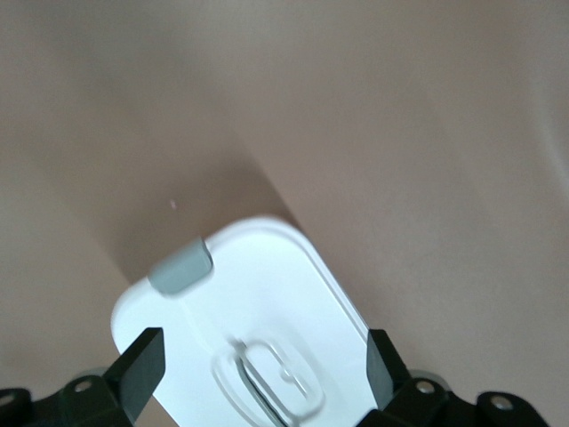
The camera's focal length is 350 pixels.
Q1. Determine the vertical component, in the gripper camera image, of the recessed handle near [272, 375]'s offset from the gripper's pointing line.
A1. down by 0.122 metres

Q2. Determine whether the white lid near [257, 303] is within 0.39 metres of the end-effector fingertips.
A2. yep

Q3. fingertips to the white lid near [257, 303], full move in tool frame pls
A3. left by 0.019 metres, then down by 0.037 metres, then forward by 0.170 metres

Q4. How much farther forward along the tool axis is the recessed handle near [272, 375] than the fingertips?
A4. approx. 0.188 metres

